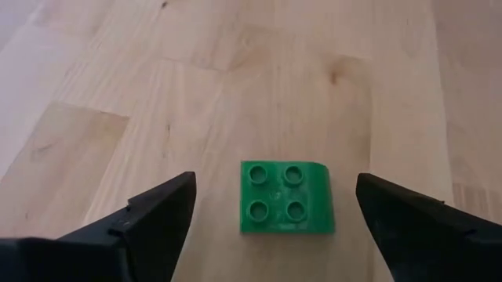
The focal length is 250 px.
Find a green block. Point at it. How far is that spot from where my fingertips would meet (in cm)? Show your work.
Where the fingertips would meet: at (276, 187), depth ≈ 11.0 cm
Green block: at (285, 198), depth ≈ 11.6 cm
Ahead = object depth - fingertip depth = 11.6 - 11.0 = 0.6 cm
Right of the fingertips ≈ 0.5 cm
Down from the fingertips ≈ 0.6 cm
Distance = sqrt(ahead^2 + right^2 + down^2) = sqrt(0.6^2 + 0.5^2 + 0.6^2) = 1.0 cm
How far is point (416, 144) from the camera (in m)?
0.149
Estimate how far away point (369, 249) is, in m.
0.124
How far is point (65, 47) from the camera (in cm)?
16.2
